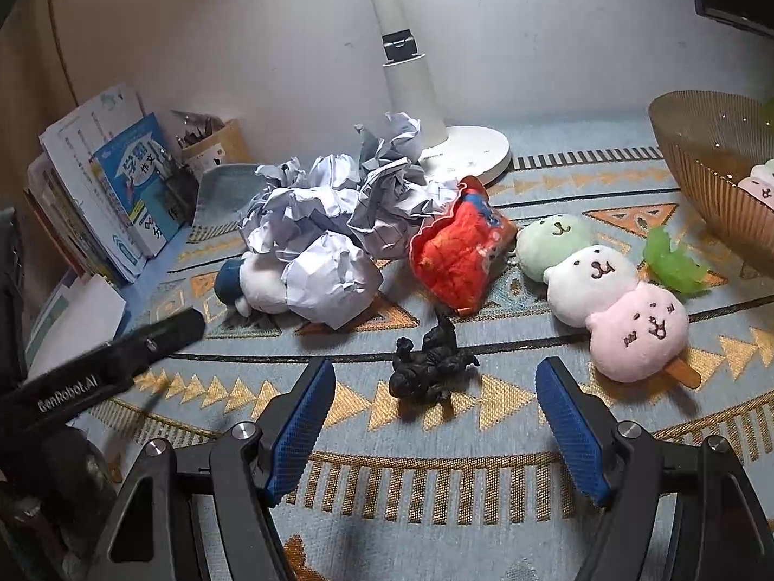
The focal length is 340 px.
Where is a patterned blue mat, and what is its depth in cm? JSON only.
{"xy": [484, 481], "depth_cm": 11.9}
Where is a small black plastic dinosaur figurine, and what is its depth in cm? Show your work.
Position in the image: (430, 368)
Endpoints: (389, 391), (457, 345)
Size in the image = √((457 − 389)² + (391 − 345)²) = 82 px
True size ≈ 3.9 cm
Distance from the camera = focal length × true size ÷ size in the image = 340 × 3.9 ÷ 82 = 16.2 cm
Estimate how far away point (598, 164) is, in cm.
27.6
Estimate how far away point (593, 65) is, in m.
0.314
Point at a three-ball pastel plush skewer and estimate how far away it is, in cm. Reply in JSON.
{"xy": [608, 286], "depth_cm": 14.2}
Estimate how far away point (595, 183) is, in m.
0.254
